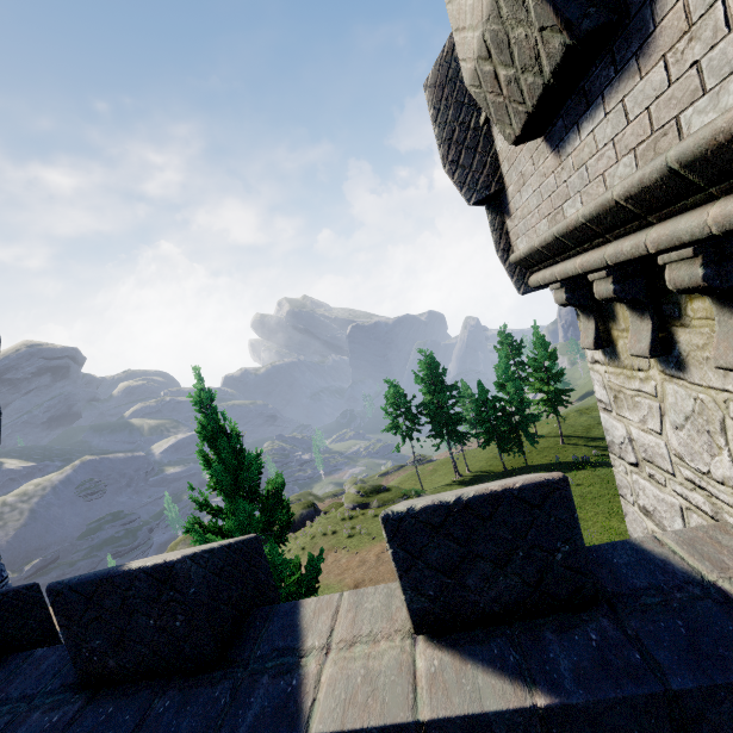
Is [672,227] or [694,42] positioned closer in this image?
[694,42]

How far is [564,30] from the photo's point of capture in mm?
2200

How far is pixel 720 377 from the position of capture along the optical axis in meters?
2.80

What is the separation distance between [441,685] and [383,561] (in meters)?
28.8

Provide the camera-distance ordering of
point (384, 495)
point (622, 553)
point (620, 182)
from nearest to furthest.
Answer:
point (620, 182) → point (622, 553) → point (384, 495)

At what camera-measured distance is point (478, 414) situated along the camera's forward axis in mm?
34970

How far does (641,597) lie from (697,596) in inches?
12.6

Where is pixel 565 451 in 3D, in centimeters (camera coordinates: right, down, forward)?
(2002, 856, 3859)

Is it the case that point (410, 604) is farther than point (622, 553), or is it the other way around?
point (622, 553)

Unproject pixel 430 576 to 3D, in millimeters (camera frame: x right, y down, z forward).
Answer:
(473, 1551, 2811)

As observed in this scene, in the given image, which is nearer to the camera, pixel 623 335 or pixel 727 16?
pixel 727 16

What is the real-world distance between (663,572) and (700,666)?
78cm

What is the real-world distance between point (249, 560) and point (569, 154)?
476cm

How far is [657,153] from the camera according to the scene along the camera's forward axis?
217 cm

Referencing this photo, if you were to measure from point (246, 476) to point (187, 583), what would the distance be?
23.2ft

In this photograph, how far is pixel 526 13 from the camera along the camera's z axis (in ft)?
7.70

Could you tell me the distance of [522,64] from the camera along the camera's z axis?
2667mm

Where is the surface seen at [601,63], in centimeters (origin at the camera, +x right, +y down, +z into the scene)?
(147, -190, 242)

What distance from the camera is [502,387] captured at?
116 feet

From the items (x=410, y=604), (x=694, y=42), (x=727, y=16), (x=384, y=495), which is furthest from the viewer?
(x=384, y=495)

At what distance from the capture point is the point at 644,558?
3007 millimetres

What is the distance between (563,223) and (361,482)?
75932mm

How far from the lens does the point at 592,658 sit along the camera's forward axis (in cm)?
234
